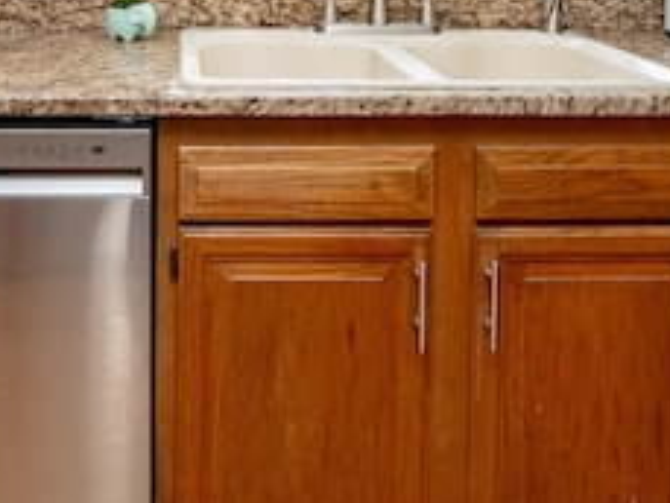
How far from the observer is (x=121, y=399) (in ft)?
6.86

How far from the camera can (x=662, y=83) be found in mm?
2142

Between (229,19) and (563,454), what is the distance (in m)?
1.07

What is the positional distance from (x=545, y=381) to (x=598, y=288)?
159 mm

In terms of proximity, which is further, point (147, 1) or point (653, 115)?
point (147, 1)

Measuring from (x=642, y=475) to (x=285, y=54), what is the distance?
3.18ft

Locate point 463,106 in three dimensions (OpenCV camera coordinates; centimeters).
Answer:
(18, -21, 205)

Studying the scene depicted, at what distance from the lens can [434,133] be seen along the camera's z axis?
2089 millimetres

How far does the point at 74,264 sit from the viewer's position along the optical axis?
80.2 inches

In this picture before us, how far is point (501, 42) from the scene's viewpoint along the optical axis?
269 cm

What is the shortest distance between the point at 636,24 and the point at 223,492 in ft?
4.27

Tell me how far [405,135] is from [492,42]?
67cm

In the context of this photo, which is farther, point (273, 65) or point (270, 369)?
point (273, 65)

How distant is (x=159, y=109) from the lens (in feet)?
6.56

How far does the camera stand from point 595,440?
220cm

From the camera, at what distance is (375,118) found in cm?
207

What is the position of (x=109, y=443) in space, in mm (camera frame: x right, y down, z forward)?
(-328, 277, 2102)

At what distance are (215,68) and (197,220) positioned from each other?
558 mm

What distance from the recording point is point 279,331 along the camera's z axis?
212 centimetres

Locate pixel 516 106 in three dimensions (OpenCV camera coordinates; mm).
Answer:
(258, -208, 2057)

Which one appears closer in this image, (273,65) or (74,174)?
(74,174)
